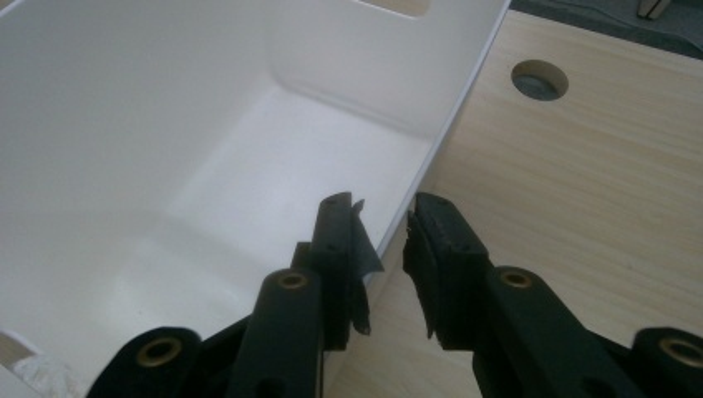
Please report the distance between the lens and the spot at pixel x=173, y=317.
23.4 centimeters

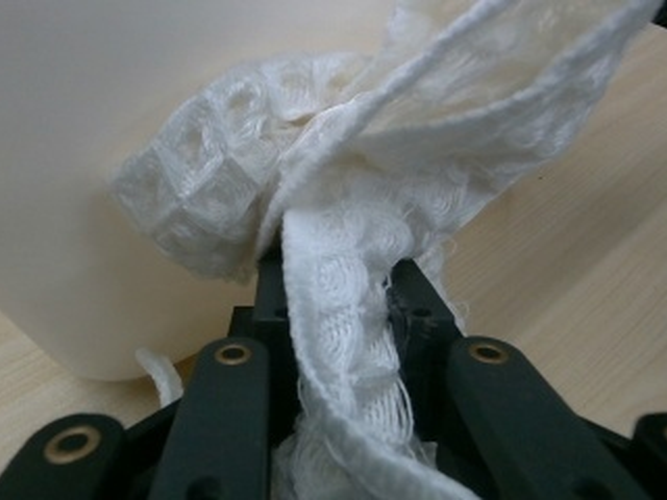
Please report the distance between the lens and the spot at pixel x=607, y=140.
28.3 centimeters

